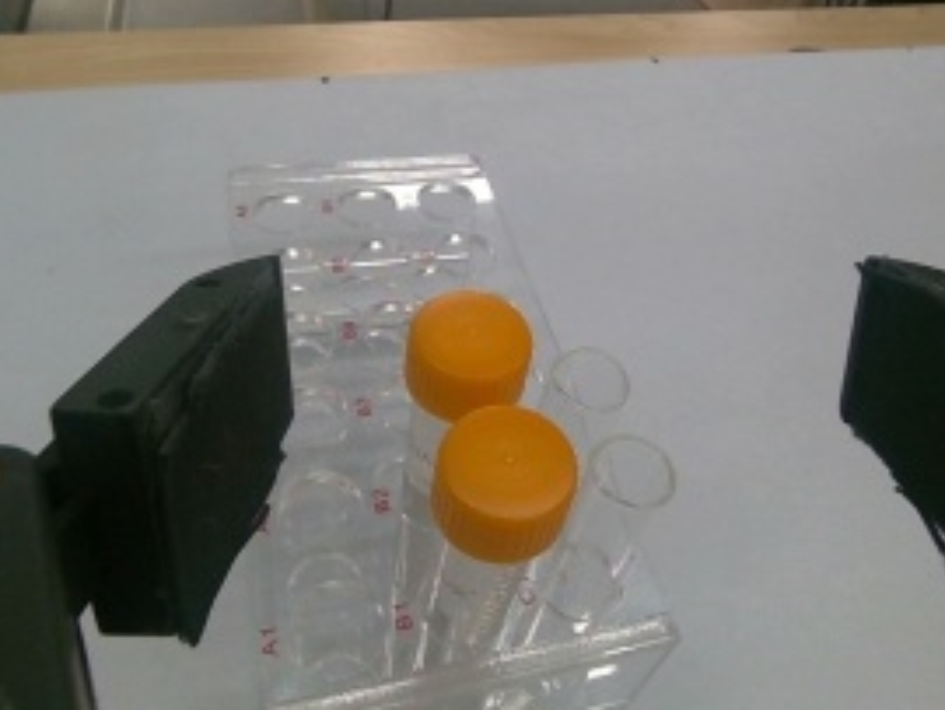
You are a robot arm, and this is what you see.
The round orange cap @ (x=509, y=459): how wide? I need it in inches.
0.8 inches
